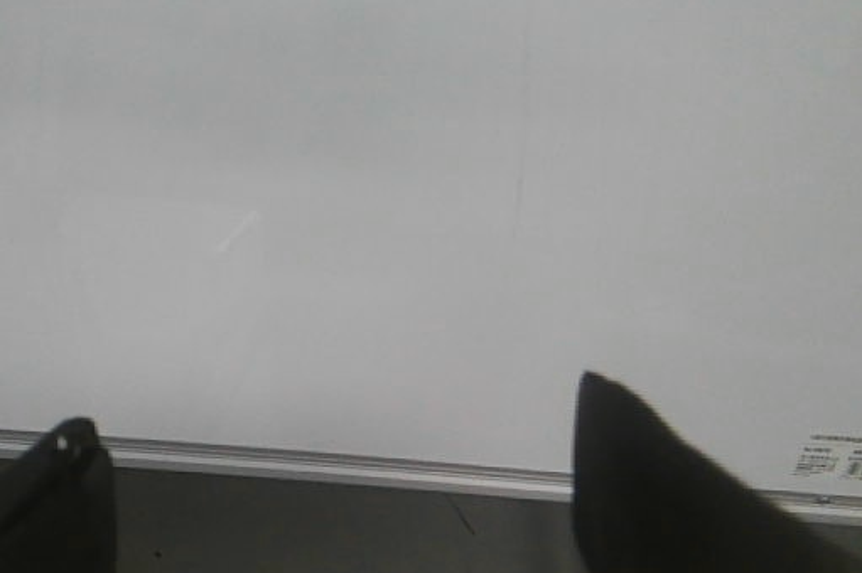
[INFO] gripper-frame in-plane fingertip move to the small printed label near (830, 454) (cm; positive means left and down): [-22.6, 15.6]
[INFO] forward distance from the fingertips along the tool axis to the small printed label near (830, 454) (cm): 23.4
